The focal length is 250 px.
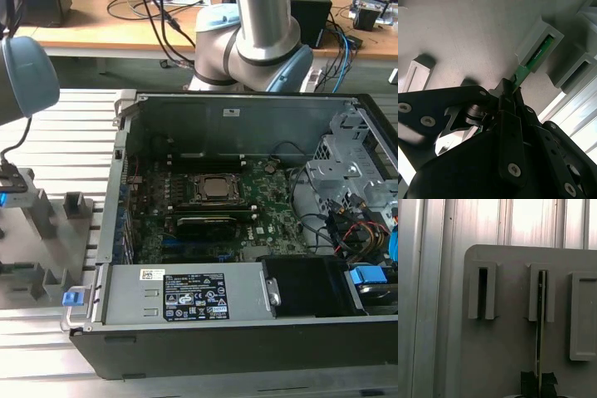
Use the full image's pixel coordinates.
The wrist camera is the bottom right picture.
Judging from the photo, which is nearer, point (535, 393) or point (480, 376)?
point (535, 393)

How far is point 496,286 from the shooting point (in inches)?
6.30

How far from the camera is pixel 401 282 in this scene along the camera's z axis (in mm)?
183

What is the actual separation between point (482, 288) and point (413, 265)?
5.9 cm

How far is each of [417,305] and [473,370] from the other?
0.062m

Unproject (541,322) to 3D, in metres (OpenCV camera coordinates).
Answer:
(0.027, 0.014, 0.148)

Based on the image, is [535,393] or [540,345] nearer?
[535,393]

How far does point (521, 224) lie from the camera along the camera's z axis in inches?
6.98

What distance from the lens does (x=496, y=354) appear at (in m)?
0.172

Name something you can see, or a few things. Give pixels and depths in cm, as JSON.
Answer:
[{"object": "stick", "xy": [540, 322], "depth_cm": 15.0}, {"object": "grey fixture plate", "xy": [504, 352], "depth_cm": 17.2}, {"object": "holder", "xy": [532, 293], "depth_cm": 14.8}]

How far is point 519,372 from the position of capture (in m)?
0.171

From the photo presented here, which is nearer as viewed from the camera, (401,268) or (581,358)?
(581,358)

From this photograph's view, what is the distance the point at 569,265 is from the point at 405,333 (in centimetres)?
12.6

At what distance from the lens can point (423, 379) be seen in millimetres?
182

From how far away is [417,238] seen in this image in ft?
0.600

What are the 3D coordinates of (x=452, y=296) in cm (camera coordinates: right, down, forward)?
(-3.2, -0.2, 18.0)

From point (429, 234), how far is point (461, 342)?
0.081 m

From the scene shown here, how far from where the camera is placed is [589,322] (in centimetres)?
15.9
